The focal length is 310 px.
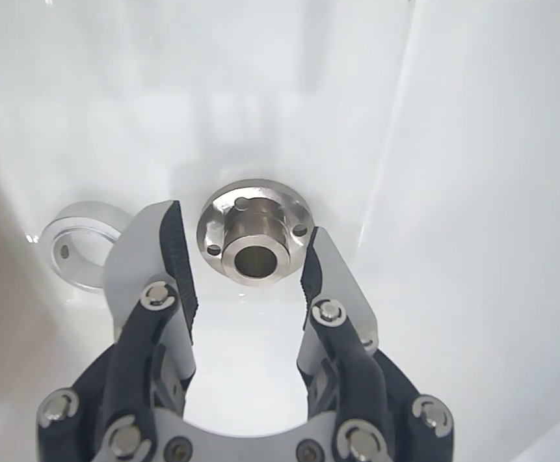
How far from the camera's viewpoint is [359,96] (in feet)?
0.400

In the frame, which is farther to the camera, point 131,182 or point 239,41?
point 131,182

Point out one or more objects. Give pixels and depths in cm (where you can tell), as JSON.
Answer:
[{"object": "silver ring", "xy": [76, 254]}, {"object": "steel flanged hub", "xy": [255, 243], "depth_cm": 12.4}]

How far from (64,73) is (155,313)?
9.6 cm

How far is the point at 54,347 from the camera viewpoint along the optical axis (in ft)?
0.538

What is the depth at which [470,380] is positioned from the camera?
0.828 feet

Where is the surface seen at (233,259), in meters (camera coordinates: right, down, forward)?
(-0.019, 0.012, 0.128)

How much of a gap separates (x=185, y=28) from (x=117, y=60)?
0.027 m

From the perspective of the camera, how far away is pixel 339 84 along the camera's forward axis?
11.9 centimetres

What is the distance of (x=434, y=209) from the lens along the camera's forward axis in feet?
0.507

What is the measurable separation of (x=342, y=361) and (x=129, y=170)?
11.1 centimetres

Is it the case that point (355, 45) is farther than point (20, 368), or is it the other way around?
point (20, 368)

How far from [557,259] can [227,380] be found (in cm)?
21.6

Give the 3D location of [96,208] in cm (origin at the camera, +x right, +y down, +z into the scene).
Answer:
(-8.4, -1.0, 13.3)

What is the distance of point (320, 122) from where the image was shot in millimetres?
126

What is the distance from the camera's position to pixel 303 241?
5.44 inches

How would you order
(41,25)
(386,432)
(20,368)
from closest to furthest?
(386,432) < (41,25) < (20,368)

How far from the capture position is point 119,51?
4.04 inches
